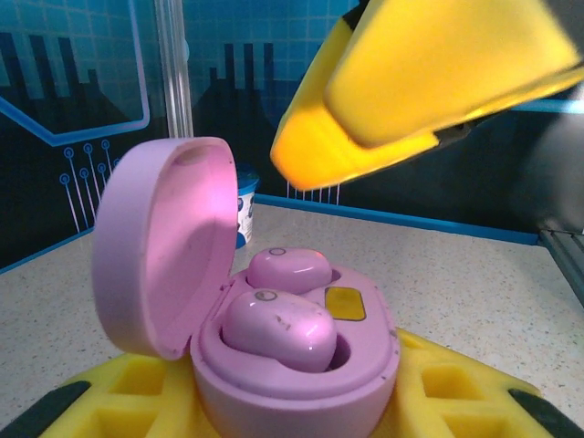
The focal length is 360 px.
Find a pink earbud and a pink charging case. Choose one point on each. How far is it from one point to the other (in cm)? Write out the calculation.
Pink earbud: at (280, 326), depth ~ 5.9 cm
Pink charging case: at (165, 233), depth ~ 7.0 cm
Difference across the image ~ 2.7 cm
Depth difference = 7.0 - 5.9 = 1.1 cm
Distance = sqrt(difference across the image**2 + depth difference**2) = sqrt(2.7**2 + 1.1**2) = 2.9 cm
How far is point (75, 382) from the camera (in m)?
0.061
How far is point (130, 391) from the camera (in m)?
0.065
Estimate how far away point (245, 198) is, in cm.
50.4
